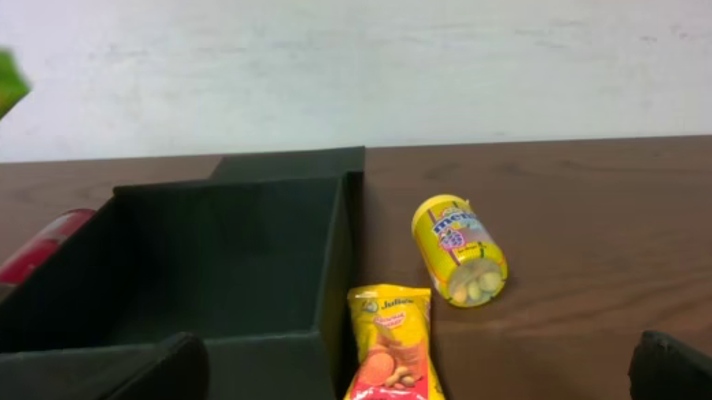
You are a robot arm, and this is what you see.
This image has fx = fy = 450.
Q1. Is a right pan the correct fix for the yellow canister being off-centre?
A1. yes

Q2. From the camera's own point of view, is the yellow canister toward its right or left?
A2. right

